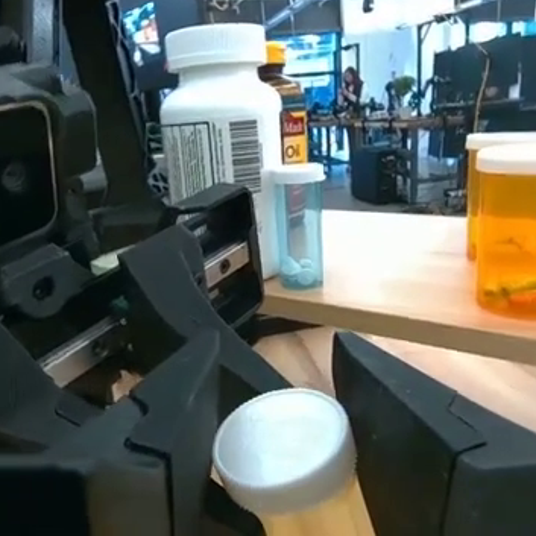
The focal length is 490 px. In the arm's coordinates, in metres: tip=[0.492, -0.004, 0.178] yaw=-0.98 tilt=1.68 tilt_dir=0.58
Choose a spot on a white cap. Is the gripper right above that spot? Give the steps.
White cap: pixel (284, 453)
Spot straight below the gripper: (293, 491)
Offset right in the picture ≈ -0.002 m
Offset up in the picture ≈ -0.025 m (measured parallel to the ground, though from here the point appears above the landing spot)
Picture right, in the arm's axes = (cos(yaw), sin(yaw)) = (cos(-0.98), sin(-0.98)) = (0.557, -0.830)
Picture up, in the arm's axes = (-sin(yaw), cos(yaw)) = (0.830, 0.557)
Move = offset right * picture right + offset up * picture up = -0.002 * (0.557, -0.830) + (-0.025) * (0.830, 0.557) = (-0.022, -0.012) m
Target = tip + move = (0.492, -0.004) + (-0.022, -0.012) = (0.470, -0.016) m
Distance to move = sqrt((-0.022)^2 + (-0.012)^2) = 0.025 m
Lined up (within 0.02 m)? 0.025 >= 0.02, so no
